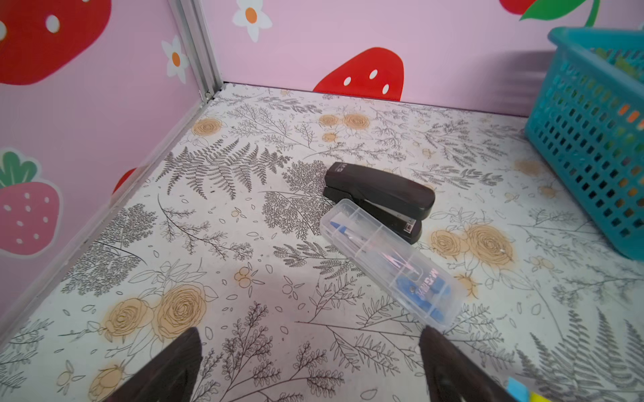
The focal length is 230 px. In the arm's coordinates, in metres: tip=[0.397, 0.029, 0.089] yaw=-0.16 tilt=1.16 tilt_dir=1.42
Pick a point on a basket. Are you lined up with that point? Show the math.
Basket: pixel (575, 120)
Spot straight below the gripper: (312, 369)
Offset right in the image ≈ 0.286 m
Offset up in the image ≈ 0.201 m
Image right, in the arm's axes = (cos(yaw), sin(yaw)) = (cos(-0.16), sin(-0.16)) = (0.987, -0.159)
Image up, in the arm's axes = (-sin(yaw), cos(yaw)) = (0.159, 0.987)
Move = offset right × image right + offset up × image up = 0.286 × (0.987, -0.159) + 0.201 × (0.159, 0.987) = (0.314, 0.153) m
New position = tip + move = (0.397, 0.029) + (0.314, 0.153) = (0.711, 0.182) m
Distance to move = √(0.314² + 0.153²) = 0.349 m
Lined up (within 0.02 m)? 0.349 ≥ 0.02, so no
